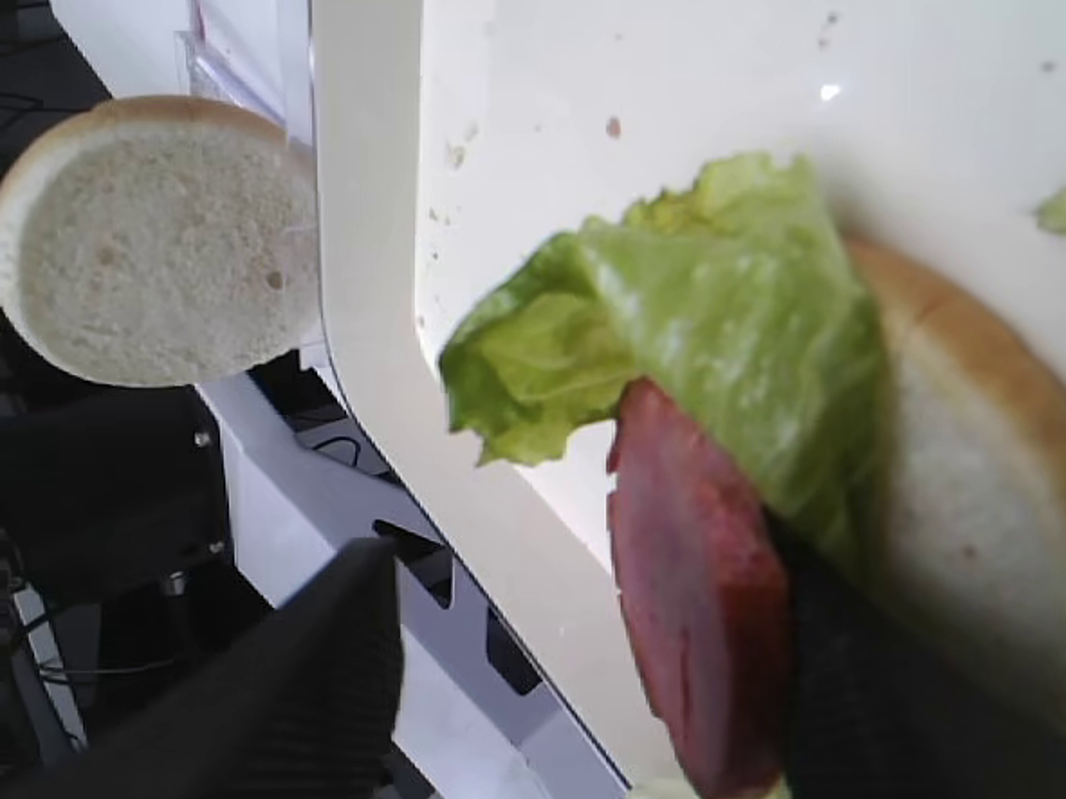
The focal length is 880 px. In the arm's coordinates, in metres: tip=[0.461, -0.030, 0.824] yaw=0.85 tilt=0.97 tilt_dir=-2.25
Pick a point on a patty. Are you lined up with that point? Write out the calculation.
Patty: pixel (695, 628)
Spot straight below the gripper: (648, 579)
Error right in the picture: about 0.014 m
Error up in the picture: about 0.003 m
Picture right, in the arm's axes = (cos(yaw), sin(yaw)) = (cos(0.85), sin(0.85)) = (0.660, 0.751)
Picture up, in the arm's axes = (-sin(yaw), cos(yaw)) = (-0.751, 0.660)
Move = error right * picture right + error up * picture up = 0.014 * (0.660, 0.751) + 0.003 * (-0.751, 0.660) = (0.007, 0.012) m
Goal = tip + move = (0.461, -0.030) + (0.007, 0.012) = (0.468, -0.018) m
Length of the move = sqrt(0.007^2 + 0.012^2) = 0.014 m
Lined up (within 0.02 m)? 0.014 < 0.02, so yes
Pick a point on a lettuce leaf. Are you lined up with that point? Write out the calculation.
Lettuce leaf: pixel (702, 339)
Spot straight below the gripper: (648, 579)
Error right in the picture: about 0.008 m
Error up in the picture: about 0.040 m
Picture right, in the arm's axes = (cos(yaw), sin(yaw)) = (cos(0.85), sin(0.85)) = (0.660, 0.751)
Picture up, in the arm's axes = (-sin(yaw), cos(yaw)) = (-0.751, 0.660)
Move = error right * picture right + error up * picture up = 0.008 * (0.660, 0.751) + 0.040 * (-0.751, 0.660) = (-0.025, 0.032) m
Goal = tip + move = (0.461, -0.030) + (-0.025, 0.032) = (0.436, 0.002) m
Length of the move = sqrt((-0.025)^2 + 0.032^2) = 0.041 m
Lined up (within 0.02 m)? 0.041 >= 0.02, so no
